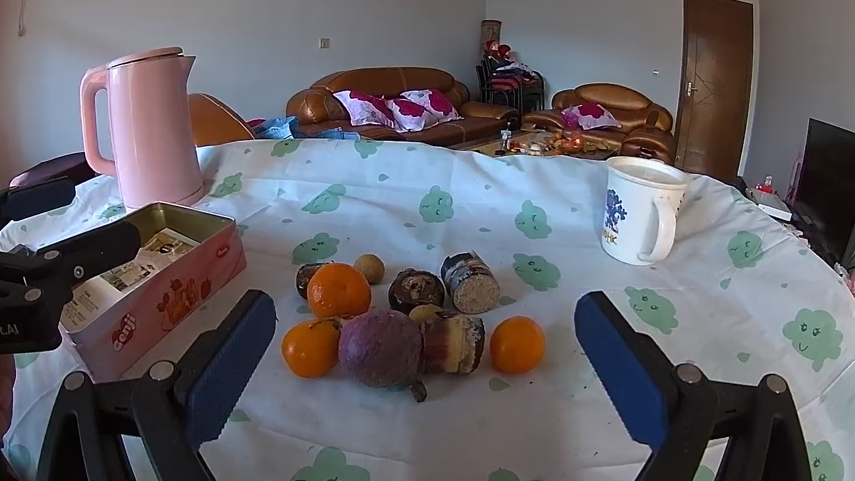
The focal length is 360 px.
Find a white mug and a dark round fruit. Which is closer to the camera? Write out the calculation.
White mug: pixel (642, 219), depth ≈ 31.1 cm
Dark round fruit: pixel (417, 290), depth ≈ 26.2 cm
Depths: 26.2 < 31.1
Closer: dark round fruit
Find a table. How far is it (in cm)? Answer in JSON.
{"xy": [538, 420], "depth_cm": 17.1}
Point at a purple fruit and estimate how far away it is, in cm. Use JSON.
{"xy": [381, 348], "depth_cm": 18.7}
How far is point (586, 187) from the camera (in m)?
0.439
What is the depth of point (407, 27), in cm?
350.6
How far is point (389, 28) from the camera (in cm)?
333.0
